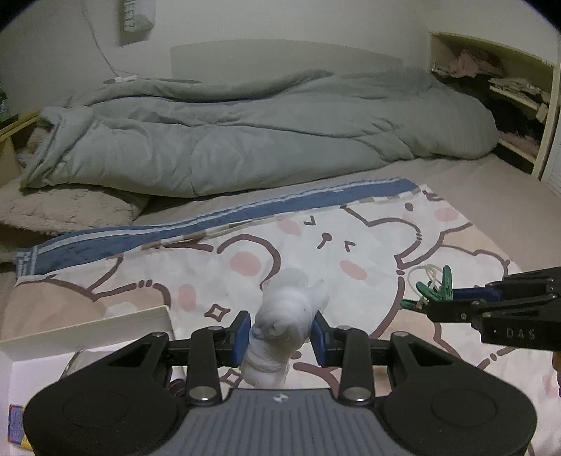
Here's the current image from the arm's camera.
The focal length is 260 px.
<question>Which one is closer to the lens, the bear-print sheet at (368, 245) or the grey duvet at (263, 140), in this image?</question>
<answer>The bear-print sheet.</answer>
<question>Need depth of the beige pillow at (66, 210) from the camera. Give it in metres.</question>
<answer>~0.395 meters.</answer>
<question>The white box at (105, 324) or point (203, 172), which one's closer?</question>
<answer>The white box at (105, 324).</answer>
